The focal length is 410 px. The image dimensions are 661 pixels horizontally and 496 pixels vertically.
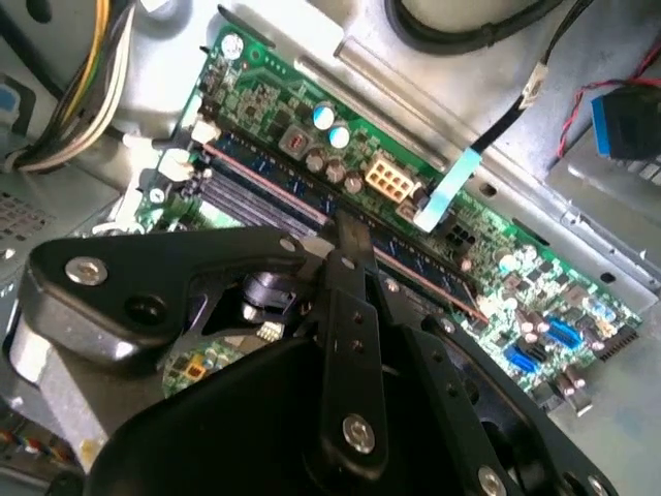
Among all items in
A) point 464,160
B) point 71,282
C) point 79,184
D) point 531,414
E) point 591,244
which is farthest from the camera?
point 591,244

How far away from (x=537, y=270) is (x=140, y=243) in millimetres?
181

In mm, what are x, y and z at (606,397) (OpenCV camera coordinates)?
(144, 78, 210)

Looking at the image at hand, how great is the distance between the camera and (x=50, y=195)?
16.4 centimetres

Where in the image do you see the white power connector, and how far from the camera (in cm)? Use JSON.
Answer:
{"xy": [389, 185], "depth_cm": 17.2}

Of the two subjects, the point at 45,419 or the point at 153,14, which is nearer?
the point at 45,419

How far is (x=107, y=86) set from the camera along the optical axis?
16.5 centimetres

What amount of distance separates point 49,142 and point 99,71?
0.035m

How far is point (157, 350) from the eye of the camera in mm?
66

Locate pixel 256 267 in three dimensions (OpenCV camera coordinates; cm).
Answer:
(-1.8, 0.5, 10.2)

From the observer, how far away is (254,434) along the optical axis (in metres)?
0.063

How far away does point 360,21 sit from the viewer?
0.162 m

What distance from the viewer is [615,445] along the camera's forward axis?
7.70 inches

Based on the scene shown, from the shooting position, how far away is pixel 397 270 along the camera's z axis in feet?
0.564

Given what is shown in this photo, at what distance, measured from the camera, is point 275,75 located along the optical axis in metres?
0.160

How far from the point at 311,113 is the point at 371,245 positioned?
61 mm

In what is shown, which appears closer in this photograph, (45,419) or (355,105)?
(45,419)

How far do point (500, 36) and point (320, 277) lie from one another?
0.383 ft
